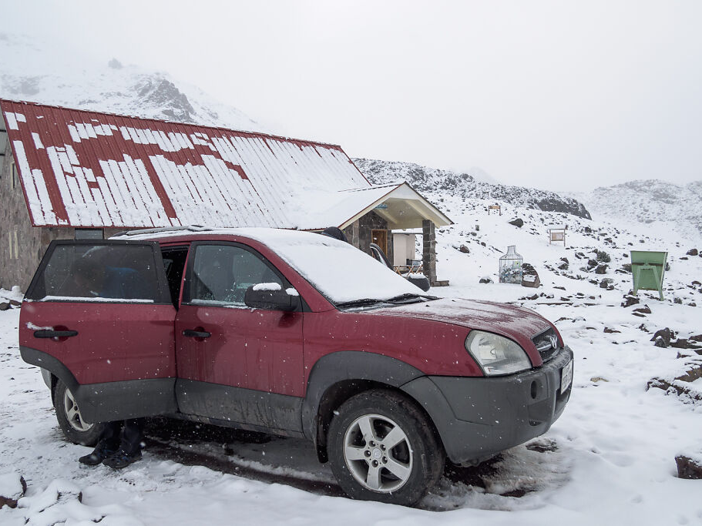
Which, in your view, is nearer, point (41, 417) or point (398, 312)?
point (398, 312)

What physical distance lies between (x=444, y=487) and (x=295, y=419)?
1.11 meters

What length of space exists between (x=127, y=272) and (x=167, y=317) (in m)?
0.53

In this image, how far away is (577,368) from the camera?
245 inches

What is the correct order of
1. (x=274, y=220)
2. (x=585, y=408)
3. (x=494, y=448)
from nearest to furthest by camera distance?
(x=494, y=448) → (x=585, y=408) → (x=274, y=220)

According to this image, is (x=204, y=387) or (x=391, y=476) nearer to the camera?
(x=391, y=476)

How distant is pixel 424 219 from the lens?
64.9ft

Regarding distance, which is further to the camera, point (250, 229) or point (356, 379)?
point (250, 229)

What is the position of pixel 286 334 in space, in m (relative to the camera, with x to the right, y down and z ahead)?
(-0.44, 0.49, 3.33)

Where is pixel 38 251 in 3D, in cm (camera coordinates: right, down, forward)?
(-882, -33, 1371)

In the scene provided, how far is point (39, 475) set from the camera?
3.62 metres

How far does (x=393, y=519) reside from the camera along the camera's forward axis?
2763 mm

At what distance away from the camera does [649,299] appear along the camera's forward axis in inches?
550

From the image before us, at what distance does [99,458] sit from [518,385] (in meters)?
3.20

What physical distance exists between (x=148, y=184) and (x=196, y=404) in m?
13.5

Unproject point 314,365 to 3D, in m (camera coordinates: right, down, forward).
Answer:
(-0.24, 0.67, 3.20)

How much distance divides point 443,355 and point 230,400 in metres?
1.64

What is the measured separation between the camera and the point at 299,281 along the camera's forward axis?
3433 mm

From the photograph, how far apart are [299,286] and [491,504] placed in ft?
6.14

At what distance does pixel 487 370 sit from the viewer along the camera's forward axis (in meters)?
2.84

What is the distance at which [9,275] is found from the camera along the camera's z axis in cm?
1695

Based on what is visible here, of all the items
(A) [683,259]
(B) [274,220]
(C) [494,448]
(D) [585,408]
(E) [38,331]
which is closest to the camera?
(C) [494,448]

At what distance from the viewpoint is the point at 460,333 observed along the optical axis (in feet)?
9.54
